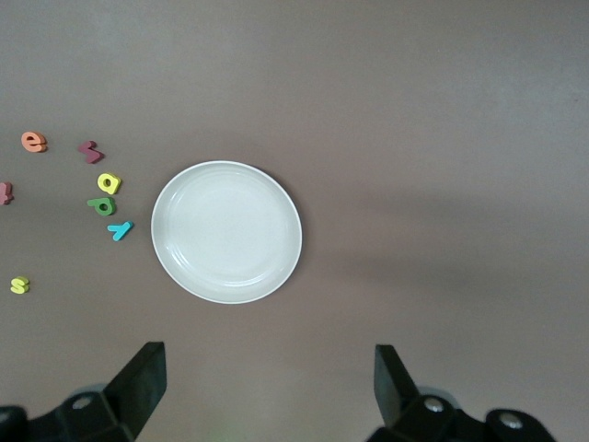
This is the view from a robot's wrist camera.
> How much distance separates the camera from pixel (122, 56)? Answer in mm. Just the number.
429
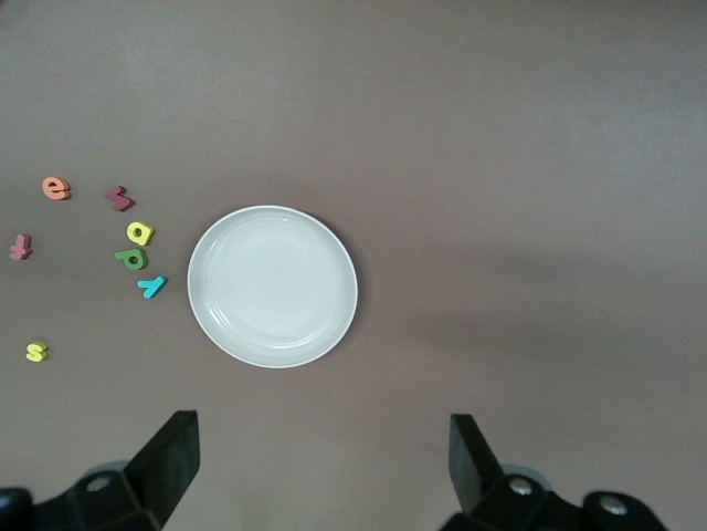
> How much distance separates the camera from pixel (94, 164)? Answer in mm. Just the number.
490
